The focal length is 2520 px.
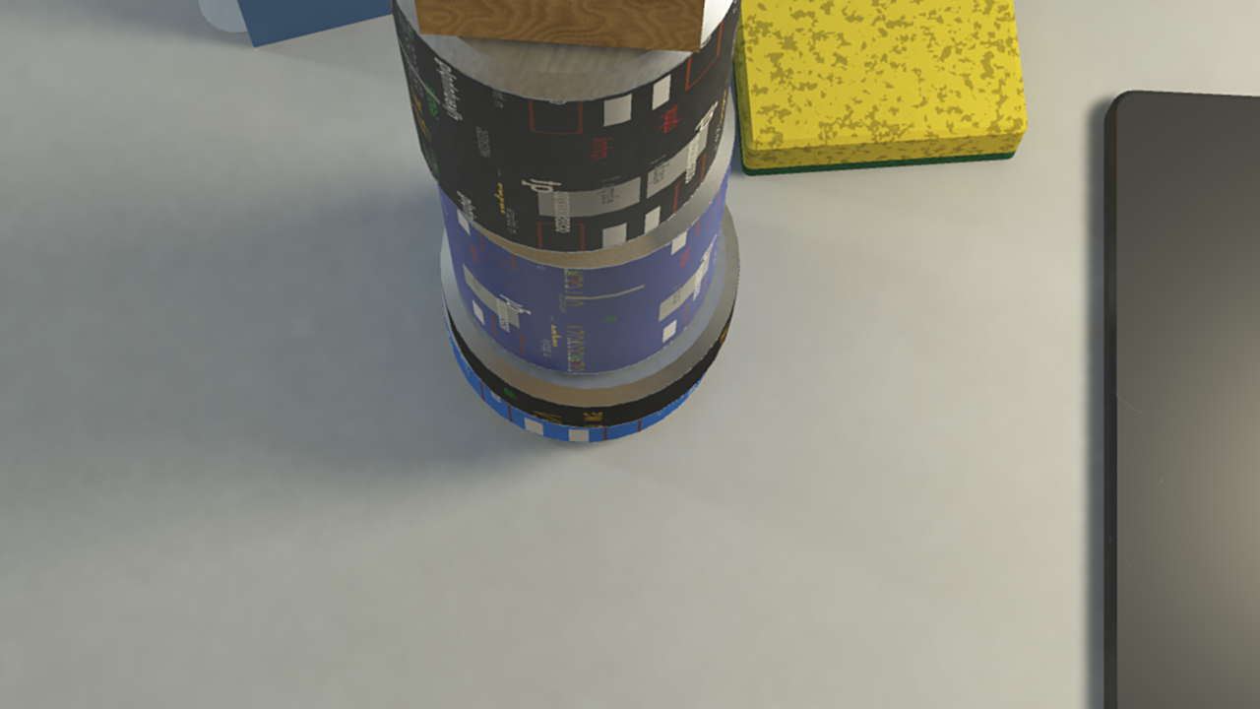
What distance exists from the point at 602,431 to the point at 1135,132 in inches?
7.56

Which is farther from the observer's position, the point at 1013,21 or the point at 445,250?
the point at 1013,21

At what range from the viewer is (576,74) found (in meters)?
0.490

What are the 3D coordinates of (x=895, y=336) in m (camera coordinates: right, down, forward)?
(0.082, -0.006, 0.778)

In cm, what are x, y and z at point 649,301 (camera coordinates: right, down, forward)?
(0.5, -1.3, 64.1)

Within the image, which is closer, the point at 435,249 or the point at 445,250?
the point at 445,250

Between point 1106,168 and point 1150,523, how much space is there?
11.4 cm

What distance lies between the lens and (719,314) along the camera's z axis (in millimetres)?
708

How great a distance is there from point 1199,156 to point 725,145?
23.4 cm

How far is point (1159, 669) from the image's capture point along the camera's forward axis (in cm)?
74.1

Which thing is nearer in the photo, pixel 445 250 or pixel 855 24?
pixel 445 250

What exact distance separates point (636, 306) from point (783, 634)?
155 mm

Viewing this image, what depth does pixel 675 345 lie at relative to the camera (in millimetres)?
704

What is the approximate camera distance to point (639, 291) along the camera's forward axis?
62.8cm

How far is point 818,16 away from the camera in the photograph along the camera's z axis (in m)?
0.775

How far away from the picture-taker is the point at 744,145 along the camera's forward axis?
77.3cm

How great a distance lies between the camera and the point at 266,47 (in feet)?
2.623

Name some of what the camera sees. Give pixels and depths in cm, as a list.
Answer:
- sponge (876,84): 77.0 cm
